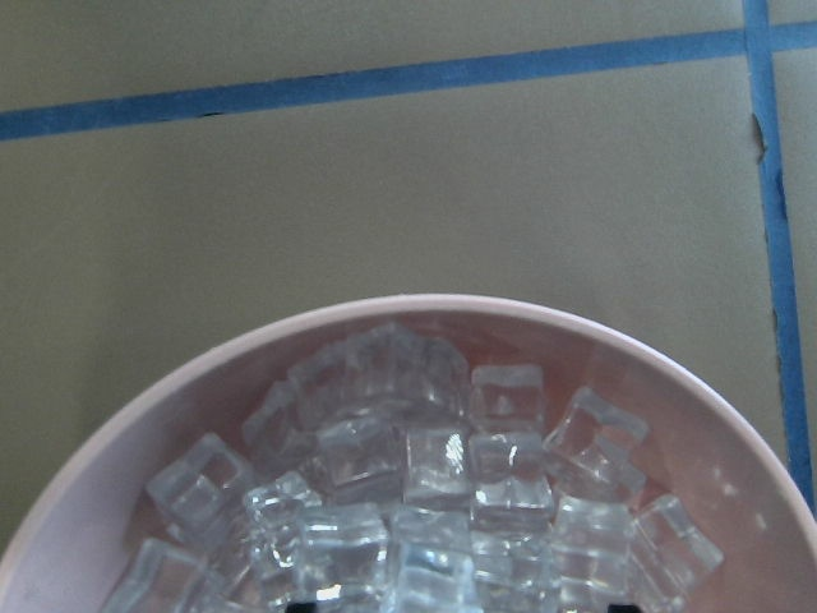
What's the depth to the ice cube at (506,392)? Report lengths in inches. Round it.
7 inches, roughly.
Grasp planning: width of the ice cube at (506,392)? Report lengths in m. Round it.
That'd be about 0.02 meters.
